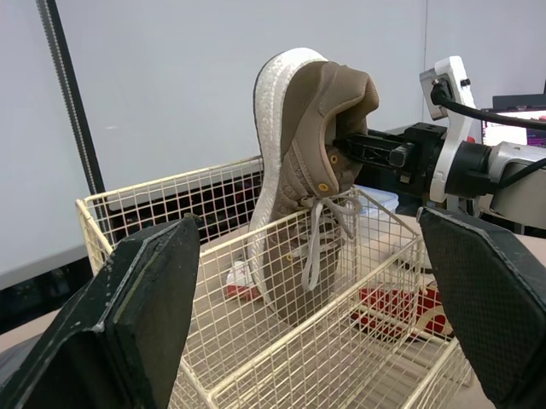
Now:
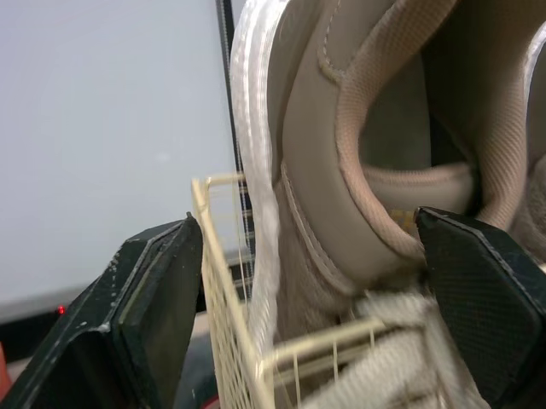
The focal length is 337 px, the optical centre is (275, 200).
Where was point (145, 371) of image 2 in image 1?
on the gripper
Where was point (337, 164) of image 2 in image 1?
moved
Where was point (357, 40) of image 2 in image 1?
moved
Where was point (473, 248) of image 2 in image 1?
on the gripper
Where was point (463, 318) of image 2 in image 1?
on the gripper
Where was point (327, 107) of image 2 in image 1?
moved
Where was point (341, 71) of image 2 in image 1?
moved
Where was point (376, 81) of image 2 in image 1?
moved
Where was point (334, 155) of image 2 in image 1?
moved
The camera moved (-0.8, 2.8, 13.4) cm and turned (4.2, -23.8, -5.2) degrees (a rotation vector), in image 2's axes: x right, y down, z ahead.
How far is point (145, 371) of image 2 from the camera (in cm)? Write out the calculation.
Same point in image 1: it moves with the camera, so can't triangulate
Depth by eye ≈ 6.1 cm
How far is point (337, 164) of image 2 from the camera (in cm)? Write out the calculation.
Same point in image 1: it moved, so can't triangulate
Depth by eye ≈ 8.8 cm
